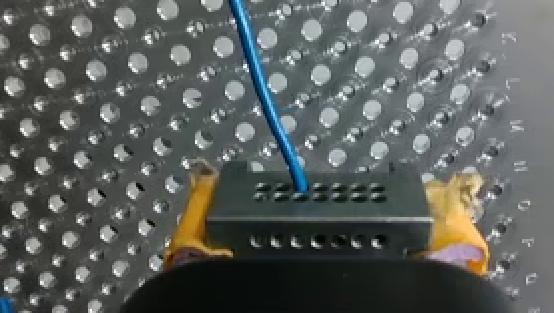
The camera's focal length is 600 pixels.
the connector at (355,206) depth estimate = 12 centimeters
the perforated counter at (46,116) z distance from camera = 29 centimeters
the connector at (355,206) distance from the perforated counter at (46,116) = 21 centimeters
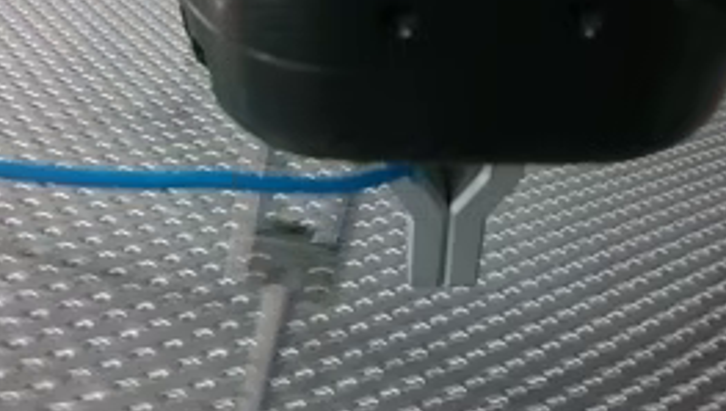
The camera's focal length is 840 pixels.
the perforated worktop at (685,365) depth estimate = 44 centimeters
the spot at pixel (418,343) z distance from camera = 41 centimeters
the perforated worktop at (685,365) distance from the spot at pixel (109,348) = 29 centimeters
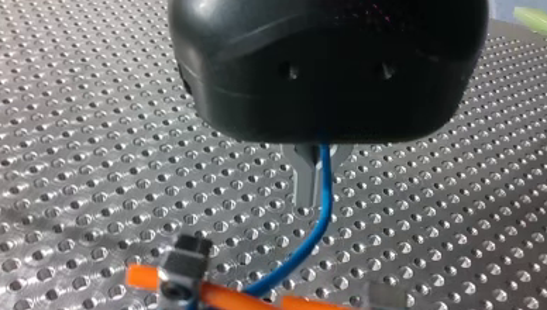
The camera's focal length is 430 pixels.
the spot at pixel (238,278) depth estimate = 25 centimeters
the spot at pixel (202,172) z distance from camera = 31 centimeters
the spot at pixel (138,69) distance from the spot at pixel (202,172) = 15 centimeters
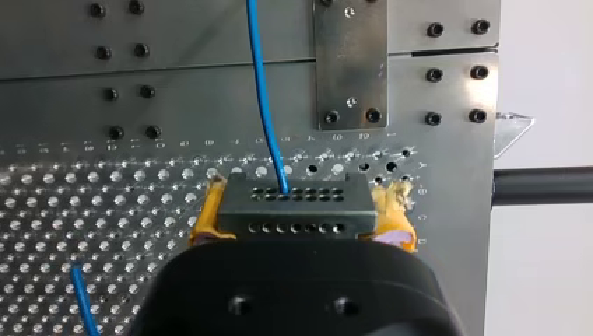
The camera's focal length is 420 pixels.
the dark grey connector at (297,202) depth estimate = 12 centimeters
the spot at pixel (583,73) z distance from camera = 32 centimeters
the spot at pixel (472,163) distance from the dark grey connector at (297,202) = 24 centimeters
